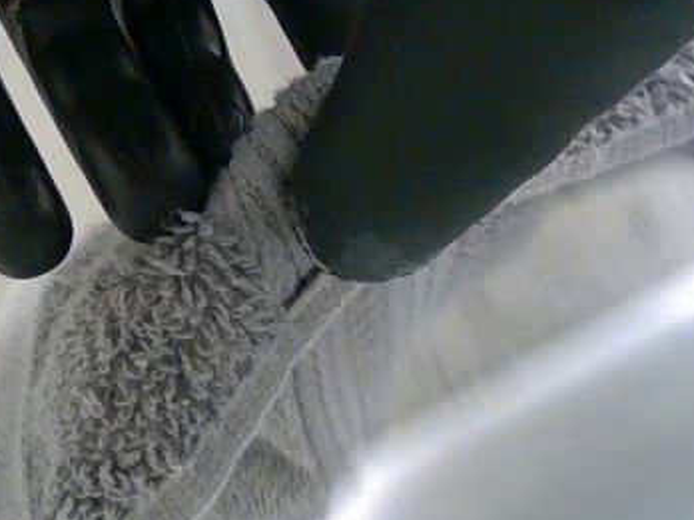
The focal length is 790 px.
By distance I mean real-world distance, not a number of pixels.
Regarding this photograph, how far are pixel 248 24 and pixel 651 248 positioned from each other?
401mm

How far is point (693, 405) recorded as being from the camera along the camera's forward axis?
570 mm

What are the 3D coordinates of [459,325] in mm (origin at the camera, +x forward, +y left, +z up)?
(665, -91, -54)

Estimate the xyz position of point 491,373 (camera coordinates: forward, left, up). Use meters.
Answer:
(0.680, -0.119, -0.096)

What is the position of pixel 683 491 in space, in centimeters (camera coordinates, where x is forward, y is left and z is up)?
(48.8, -19.6, -13.6)

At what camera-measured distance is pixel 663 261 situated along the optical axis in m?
0.727

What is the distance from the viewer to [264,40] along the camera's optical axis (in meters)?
0.586

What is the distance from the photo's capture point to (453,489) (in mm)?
578

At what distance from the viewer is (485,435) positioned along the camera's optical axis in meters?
0.636

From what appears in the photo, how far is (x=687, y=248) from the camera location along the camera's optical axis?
73.4 cm

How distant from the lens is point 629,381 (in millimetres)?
634

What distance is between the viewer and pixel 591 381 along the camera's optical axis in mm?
656

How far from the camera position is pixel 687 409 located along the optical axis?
1.866ft
